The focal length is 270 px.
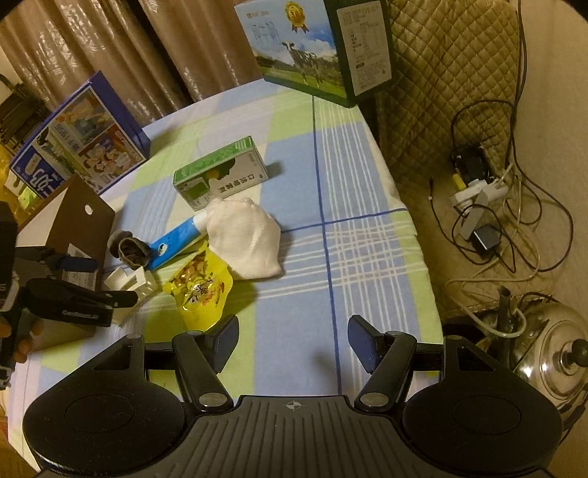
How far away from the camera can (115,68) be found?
1.09m

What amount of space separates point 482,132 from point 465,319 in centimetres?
47.9

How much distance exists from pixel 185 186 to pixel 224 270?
135 mm

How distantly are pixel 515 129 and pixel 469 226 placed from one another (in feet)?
1.13

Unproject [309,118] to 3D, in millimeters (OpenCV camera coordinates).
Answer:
(25, -215, 401)

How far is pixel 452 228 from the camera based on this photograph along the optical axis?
57.1cm

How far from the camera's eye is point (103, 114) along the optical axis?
375 millimetres

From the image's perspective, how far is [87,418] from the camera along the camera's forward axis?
0.04 m

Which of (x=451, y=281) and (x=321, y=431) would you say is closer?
(x=321, y=431)

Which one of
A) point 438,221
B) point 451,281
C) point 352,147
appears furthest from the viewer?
point 438,221

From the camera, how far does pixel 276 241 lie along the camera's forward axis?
274 millimetres

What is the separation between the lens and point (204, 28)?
3.271 ft

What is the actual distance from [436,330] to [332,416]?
189 millimetres

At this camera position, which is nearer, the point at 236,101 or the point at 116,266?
the point at 116,266

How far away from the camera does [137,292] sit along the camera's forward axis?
29.7 cm

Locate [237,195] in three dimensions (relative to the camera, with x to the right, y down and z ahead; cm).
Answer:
(-7.4, -7.7, 35.3)

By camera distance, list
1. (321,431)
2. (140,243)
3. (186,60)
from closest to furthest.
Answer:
(321,431), (140,243), (186,60)

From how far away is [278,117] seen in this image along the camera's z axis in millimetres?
430

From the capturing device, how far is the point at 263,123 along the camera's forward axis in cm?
43.2

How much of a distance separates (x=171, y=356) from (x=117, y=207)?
48.5 cm

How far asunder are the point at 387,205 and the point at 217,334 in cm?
23.7

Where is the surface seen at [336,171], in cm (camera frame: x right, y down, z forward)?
(5.2, -10.1, 32.5)

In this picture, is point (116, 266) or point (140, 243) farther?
point (116, 266)
